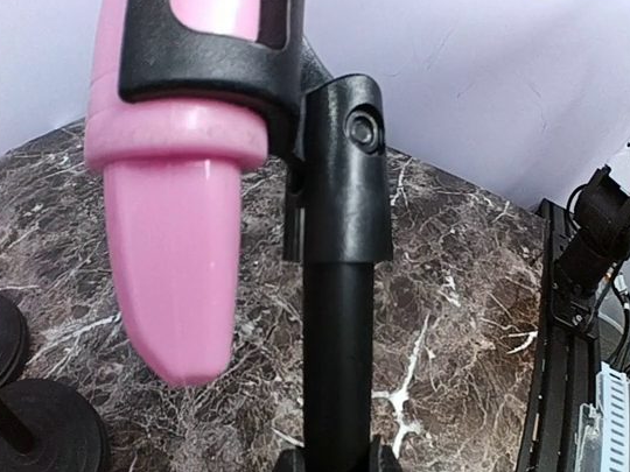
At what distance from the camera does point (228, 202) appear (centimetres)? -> 6.1 centimetres
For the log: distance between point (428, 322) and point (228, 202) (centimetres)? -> 32.7 centimetres
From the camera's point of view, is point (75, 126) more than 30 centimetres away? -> yes
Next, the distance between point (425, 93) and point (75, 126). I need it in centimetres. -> 56.9 centimetres
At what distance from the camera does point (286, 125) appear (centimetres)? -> 6.7 centimetres
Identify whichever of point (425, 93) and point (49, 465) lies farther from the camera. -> point (425, 93)
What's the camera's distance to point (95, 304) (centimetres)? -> 30.1 centimetres
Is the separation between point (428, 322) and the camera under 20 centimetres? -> no
